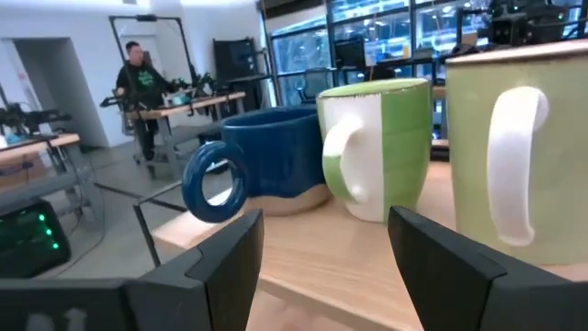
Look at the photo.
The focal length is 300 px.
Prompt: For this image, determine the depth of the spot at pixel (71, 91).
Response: 3824 millimetres

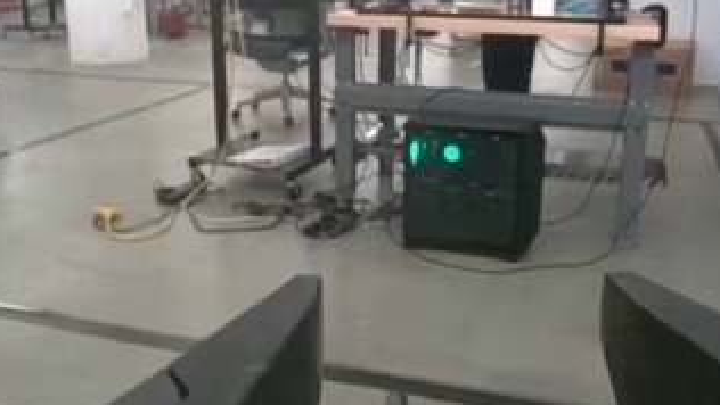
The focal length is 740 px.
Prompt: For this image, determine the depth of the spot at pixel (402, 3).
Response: 2826 millimetres

